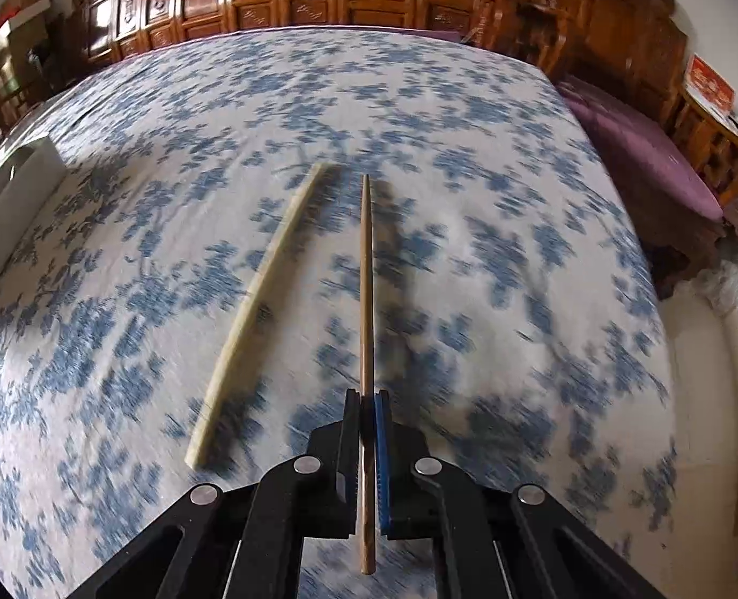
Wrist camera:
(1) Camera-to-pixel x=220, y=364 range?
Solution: about 5.3 inches
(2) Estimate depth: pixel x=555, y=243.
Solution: about 7.2 inches
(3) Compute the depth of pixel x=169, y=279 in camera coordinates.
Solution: about 6.2 inches
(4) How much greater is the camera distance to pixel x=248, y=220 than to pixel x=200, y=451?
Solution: about 2.6 inches
